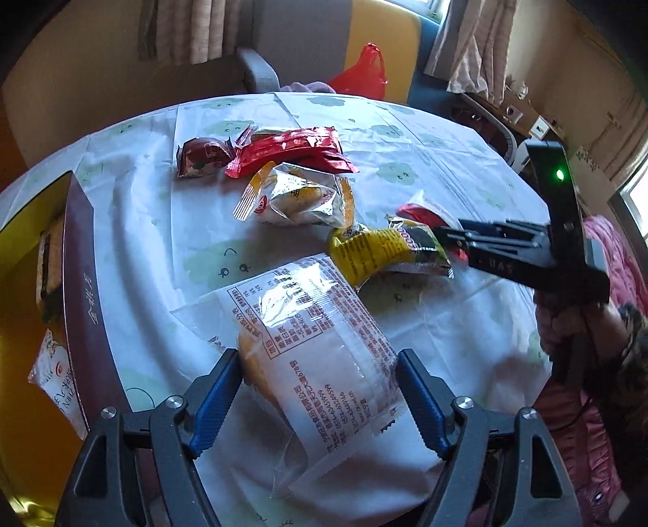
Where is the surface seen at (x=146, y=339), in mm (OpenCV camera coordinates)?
(-115, 38, 134)

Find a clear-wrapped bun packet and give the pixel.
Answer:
(320, 357)

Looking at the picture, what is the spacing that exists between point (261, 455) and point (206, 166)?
0.814 ft

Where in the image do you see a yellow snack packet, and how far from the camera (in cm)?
(377, 247), 16.7 cm

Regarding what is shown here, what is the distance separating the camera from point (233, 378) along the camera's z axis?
0.332 ft

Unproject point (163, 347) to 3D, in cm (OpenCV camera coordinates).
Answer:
(-9.9, 4.1, 13.4)

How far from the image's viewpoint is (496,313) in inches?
8.02

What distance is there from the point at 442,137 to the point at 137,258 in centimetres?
53.1

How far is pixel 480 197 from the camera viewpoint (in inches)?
12.24

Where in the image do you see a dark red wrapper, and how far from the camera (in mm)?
[203,156], 203 mm

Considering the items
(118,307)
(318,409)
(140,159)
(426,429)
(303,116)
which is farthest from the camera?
(303,116)

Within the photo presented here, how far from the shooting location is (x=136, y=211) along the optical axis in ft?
0.579

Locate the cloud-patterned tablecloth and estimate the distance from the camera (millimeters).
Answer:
(405, 134), 351 millimeters

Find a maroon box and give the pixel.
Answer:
[87,308]

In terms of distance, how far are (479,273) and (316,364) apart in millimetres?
216

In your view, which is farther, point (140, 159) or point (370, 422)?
point (140, 159)

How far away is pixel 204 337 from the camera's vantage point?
14.1 cm

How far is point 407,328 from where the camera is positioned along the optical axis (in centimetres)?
17.7

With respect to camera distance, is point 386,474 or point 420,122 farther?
point 420,122

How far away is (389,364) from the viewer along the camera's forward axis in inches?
4.41

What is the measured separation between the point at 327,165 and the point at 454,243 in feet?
0.467

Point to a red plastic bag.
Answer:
(361,73)

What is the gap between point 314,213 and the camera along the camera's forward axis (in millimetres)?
179
